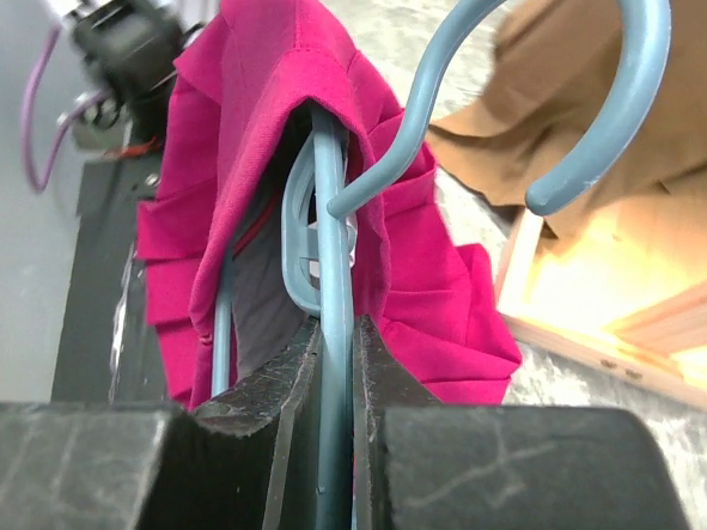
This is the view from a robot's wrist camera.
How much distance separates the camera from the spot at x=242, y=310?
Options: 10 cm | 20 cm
20 cm
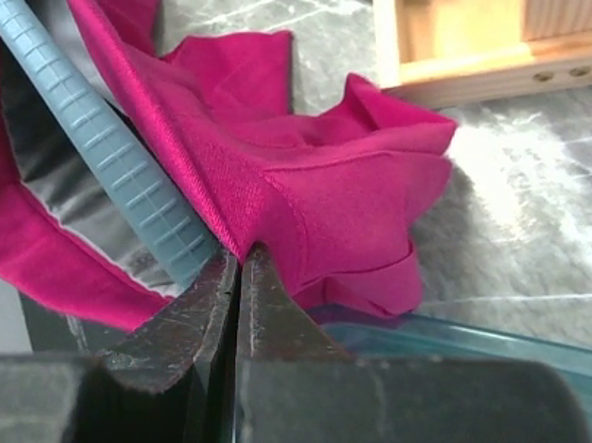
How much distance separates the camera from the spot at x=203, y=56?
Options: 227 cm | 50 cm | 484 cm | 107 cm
50 cm
